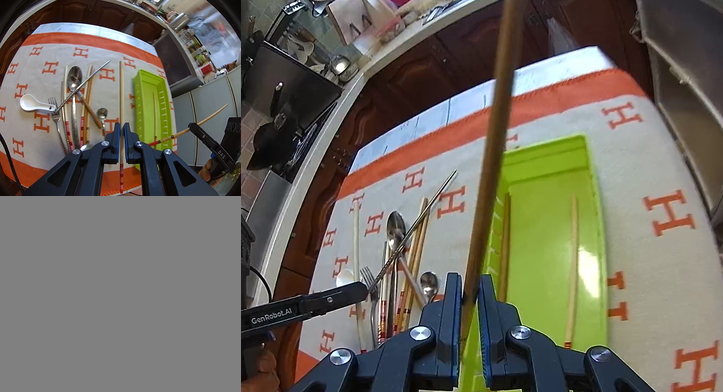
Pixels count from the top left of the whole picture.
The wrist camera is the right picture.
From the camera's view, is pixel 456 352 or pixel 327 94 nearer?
pixel 456 352

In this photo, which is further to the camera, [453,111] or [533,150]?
[453,111]

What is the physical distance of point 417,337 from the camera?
0.226 feet

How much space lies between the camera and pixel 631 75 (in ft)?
2.86

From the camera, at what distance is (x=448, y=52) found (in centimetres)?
87.5

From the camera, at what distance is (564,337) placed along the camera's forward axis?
0.20 metres

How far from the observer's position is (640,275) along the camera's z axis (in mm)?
194

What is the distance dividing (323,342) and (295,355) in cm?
25.5

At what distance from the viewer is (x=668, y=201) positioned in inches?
8.32

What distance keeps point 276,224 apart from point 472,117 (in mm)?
585

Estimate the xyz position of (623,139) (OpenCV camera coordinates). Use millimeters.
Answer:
(172, -72, 276)

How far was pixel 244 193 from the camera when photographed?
0.80m

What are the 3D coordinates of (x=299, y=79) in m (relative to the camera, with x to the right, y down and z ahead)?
(-0.727, -0.499, 0.784)

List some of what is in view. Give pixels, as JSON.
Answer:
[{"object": "brown chopstick", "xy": [498, 107]}]

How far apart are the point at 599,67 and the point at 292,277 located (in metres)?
0.82

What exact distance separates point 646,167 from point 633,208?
0.06 metres

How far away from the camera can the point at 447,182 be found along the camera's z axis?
0.38 metres

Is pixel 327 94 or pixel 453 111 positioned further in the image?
pixel 327 94
